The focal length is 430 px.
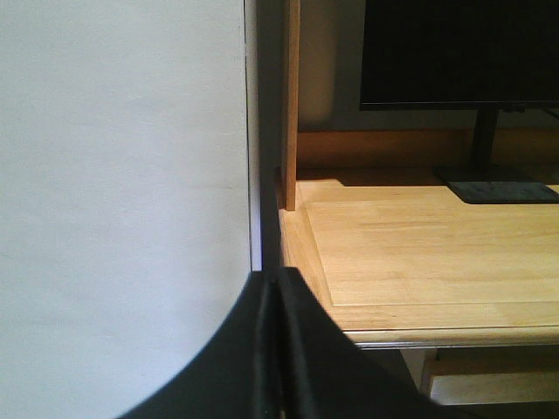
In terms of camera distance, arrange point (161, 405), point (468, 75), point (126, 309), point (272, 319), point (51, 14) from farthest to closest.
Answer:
1. point (126, 309)
2. point (468, 75)
3. point (51, 14)
4. point (272, 319)
5. point (161, 405)

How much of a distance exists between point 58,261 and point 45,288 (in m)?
0.062

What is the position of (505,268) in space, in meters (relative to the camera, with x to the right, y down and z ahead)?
(0.301, 0.099, 0.560)

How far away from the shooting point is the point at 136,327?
80.5cm

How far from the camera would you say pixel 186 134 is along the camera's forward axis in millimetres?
672

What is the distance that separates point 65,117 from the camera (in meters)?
0.655

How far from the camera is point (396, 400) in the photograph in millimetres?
62

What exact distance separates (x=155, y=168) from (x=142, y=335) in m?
0.334

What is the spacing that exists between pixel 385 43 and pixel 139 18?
0.378 m

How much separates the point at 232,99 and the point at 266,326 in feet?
1.927

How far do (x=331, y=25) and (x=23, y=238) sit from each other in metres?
0.682

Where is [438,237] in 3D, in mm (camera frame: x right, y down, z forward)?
(246, 68, 634)

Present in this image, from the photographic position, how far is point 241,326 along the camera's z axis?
87 millimetres

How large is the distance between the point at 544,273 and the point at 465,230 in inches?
5.03

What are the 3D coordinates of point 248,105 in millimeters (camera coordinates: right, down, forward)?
(-33, -131, 660)

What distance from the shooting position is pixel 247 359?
76 mm

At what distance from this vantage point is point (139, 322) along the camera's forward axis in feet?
2.628

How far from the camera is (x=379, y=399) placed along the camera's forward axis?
2.47 inches

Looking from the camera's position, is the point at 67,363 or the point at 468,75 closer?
the point at 468,75

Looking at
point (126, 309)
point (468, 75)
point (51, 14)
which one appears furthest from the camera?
point (126, 309)

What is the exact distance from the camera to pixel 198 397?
63mm

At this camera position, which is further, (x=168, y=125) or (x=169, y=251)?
(x=169, y=251)

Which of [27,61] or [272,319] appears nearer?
[272,319]
